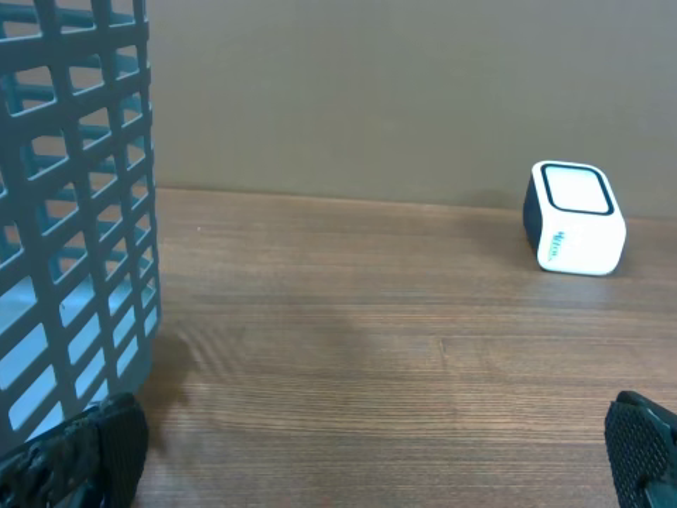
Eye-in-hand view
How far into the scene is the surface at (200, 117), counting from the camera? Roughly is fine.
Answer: 593 millimeters
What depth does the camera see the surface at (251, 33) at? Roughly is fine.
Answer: 538 millimeters
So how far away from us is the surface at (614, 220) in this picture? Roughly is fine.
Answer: 455 millimeters
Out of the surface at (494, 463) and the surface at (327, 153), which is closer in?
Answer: the surface at (494, 463)
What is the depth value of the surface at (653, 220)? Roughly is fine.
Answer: 609 millimeters
